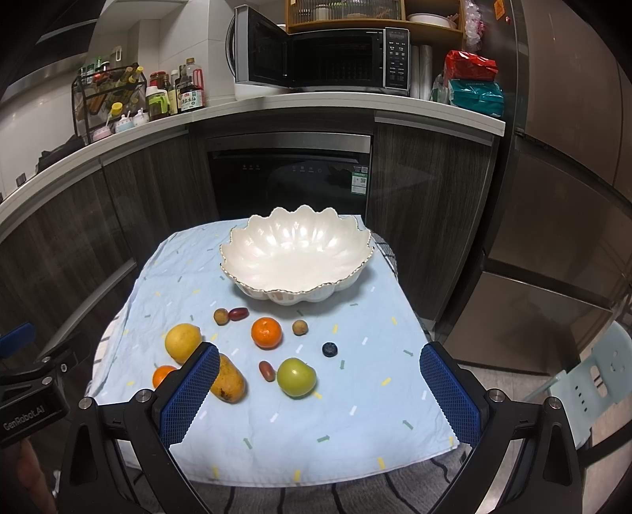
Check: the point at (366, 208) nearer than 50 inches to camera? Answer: yes
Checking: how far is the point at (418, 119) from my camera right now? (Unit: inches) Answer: Looks like 18.9 inches.
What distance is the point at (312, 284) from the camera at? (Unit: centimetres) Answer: 43.7 centimetres or so.
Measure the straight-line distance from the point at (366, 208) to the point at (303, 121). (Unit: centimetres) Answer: Around 31.2 centimetres, point to point.
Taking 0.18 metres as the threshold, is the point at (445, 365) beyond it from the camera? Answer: no
